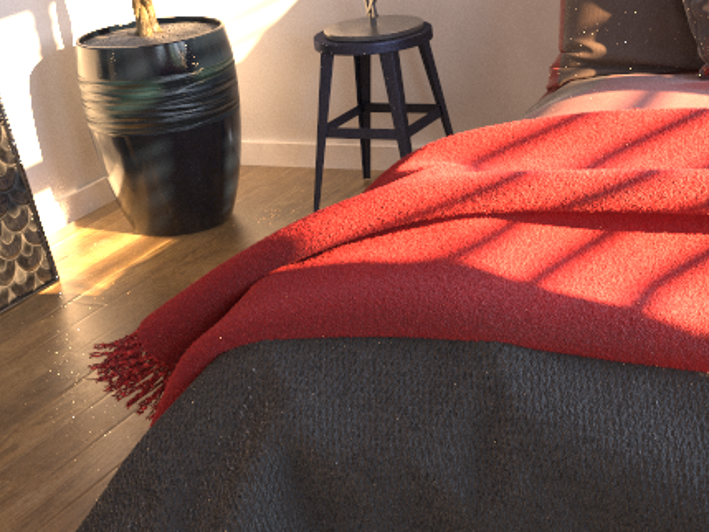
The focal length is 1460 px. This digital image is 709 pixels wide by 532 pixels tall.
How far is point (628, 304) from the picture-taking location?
202 cm

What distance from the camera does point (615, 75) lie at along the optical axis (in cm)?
335

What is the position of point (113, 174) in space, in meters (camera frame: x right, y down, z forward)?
(-0.67, -0.25, 4.20)

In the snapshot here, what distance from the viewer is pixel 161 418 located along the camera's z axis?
2.32 meters

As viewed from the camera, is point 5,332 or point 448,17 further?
point 448,17

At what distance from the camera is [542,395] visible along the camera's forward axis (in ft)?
6.56

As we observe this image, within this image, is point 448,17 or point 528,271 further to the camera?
point 448,17

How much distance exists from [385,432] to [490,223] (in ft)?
1.26

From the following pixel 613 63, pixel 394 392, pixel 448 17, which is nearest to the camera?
pixel 394 392

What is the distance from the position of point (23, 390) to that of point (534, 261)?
5.05ft

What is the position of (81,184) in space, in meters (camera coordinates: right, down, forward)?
(-0.82, -0.24, 4.54)

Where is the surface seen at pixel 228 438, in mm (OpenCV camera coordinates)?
(-190, 261, 2213)

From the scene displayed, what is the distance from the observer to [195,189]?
4.17 meters

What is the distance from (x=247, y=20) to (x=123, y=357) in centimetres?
223

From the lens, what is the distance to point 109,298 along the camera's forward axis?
3.81 m

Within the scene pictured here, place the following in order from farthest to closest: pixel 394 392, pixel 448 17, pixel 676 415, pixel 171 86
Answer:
pixel 448 17
pixel 171 86
pixel 394 392
pixel 676 415

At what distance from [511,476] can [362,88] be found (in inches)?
102

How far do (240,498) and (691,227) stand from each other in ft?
2.56

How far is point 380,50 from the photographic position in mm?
4053

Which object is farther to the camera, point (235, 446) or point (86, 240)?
point (86, 240)

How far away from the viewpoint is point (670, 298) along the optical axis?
204 centimetres

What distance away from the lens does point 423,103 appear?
452 centimetres

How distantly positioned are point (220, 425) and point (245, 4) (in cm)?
268
